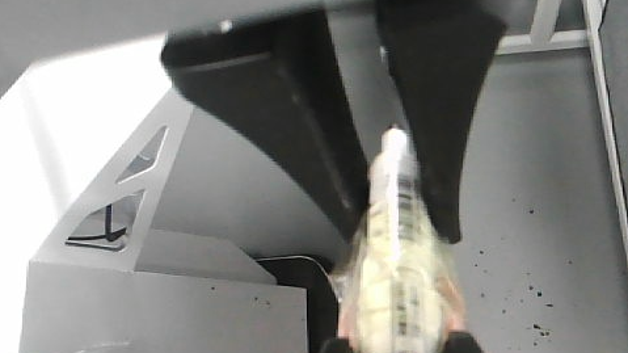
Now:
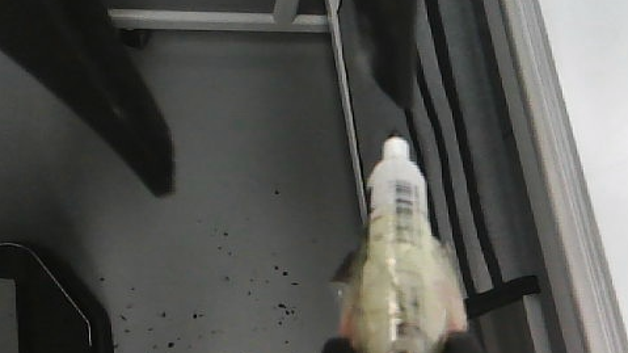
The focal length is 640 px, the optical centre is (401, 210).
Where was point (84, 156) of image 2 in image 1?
hidden
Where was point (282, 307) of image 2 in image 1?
[536, 328]
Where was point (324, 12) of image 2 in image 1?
[583, 27]
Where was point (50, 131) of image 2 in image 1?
hidden
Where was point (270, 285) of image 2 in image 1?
[524, 305]
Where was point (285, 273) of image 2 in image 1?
[539, 294]
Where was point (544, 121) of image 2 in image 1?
out of view
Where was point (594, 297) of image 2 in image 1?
out of view
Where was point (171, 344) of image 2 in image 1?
out of view
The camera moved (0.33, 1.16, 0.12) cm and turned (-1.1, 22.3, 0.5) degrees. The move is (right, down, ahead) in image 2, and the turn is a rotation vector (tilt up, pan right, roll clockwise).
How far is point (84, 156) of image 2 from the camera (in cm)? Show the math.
Same point in image 1: hidden, so can't triangulate
Depth ≈ 105.5 cm
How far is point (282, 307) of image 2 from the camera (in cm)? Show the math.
Same point in image 1: (536, 328)
Lens distortion: small
Without the rotation = (536, 328) rotated by (1.1, -22.3, -0.5) degrees = (285, 315)
Disparity in y = 315 - 307 = 8 px, too small to triangulate
Depth ≈ 107.0 cm
